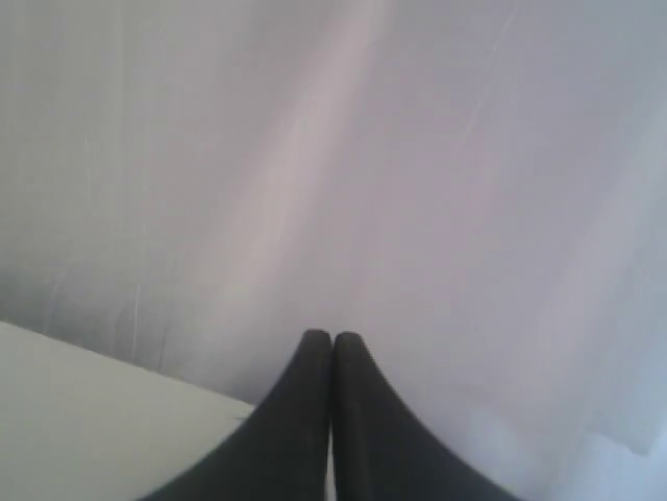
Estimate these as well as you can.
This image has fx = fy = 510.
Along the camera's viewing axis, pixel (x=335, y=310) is 23.9 inches out.
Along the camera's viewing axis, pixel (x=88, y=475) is 21.0 inches out.
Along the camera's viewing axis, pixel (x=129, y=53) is 23.0 inches out.
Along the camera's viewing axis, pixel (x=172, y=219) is 25.1 inches out.
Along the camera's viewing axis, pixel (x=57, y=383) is 26.2 inches out.
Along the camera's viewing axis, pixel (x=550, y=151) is 19.7 inches out.
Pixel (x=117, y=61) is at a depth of 23.3 inches.
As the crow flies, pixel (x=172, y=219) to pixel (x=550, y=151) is 17.2 inches.
